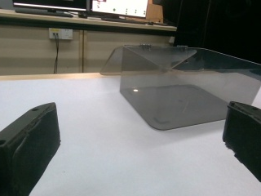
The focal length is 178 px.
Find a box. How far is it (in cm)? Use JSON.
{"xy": [190, 86], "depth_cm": 25.0}
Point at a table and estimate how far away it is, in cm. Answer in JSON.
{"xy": [85, 135], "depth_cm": 24.9}
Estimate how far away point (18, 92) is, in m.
0.34
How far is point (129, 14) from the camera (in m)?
1.81
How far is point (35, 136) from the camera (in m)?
0.07
